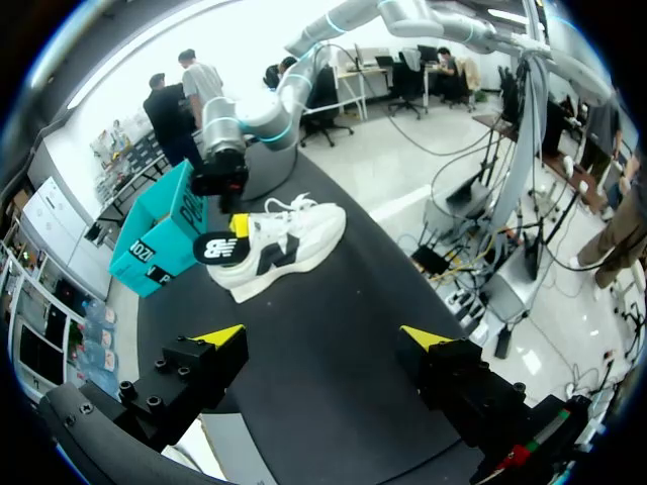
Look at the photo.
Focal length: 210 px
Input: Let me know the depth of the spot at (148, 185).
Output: 245.6 cm
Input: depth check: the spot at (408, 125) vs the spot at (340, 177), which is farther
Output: The spot at (408, 125)
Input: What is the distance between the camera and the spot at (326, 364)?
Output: 29.7 cm
